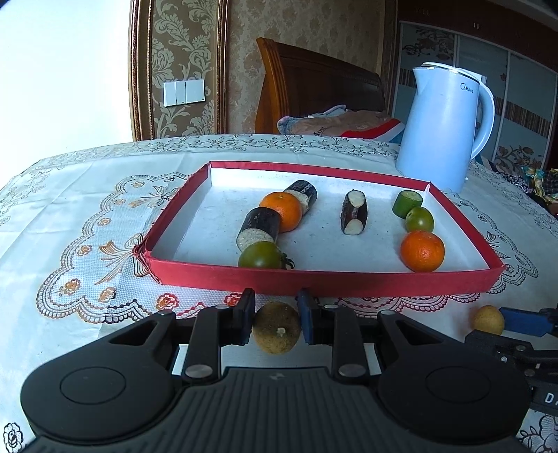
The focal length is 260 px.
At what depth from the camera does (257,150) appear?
19.08 inches

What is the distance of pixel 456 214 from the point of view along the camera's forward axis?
26.7 centimetres

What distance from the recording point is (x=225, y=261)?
0.221 metres

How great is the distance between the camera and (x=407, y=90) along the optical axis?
2.898 meters

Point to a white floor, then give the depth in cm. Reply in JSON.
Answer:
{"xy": [317, 252], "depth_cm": 23.9}

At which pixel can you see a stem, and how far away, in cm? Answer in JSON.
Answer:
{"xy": [287, 262], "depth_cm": 19.3}

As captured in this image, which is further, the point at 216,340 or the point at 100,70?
the point at 100,70

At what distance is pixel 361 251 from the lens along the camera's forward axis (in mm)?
243

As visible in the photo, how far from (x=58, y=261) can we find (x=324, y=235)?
0.281 meters

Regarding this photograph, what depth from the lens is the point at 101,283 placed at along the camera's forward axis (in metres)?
0.184

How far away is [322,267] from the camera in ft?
0.728

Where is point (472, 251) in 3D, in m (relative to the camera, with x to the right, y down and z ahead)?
(0.219, 0.022, 0.231)

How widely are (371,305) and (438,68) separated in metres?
0.415

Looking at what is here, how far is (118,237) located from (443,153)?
50.2 cm

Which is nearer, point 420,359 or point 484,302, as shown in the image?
point 420,359

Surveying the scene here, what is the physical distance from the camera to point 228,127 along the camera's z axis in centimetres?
111.7

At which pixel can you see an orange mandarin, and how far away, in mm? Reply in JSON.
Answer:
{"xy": [283, 211], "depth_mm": 245}

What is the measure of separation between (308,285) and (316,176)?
0.625 feet

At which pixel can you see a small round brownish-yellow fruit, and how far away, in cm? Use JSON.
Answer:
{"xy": [276, 328], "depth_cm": 12.3}

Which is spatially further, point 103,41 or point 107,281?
point 103,41

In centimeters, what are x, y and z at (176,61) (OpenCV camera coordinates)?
(-35.0, -60.1, 72.5)
